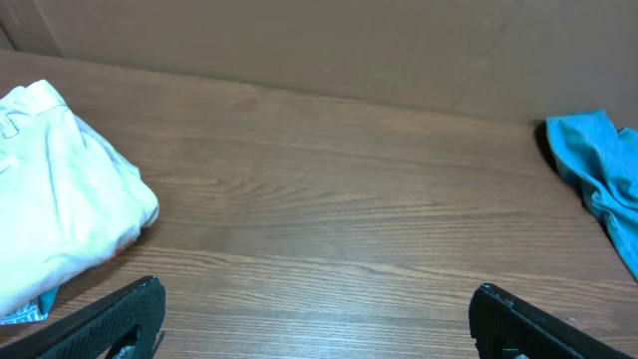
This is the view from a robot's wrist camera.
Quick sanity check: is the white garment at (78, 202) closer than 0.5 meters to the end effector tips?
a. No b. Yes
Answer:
b.
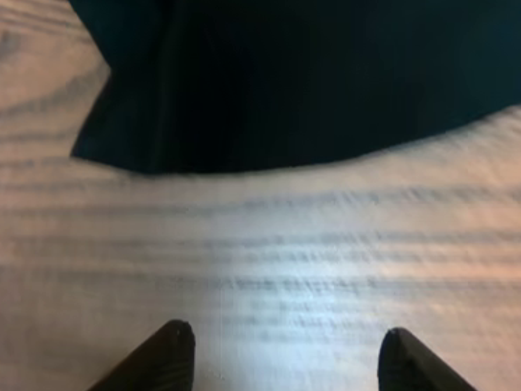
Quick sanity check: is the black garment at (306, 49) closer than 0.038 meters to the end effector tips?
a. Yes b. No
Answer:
b.
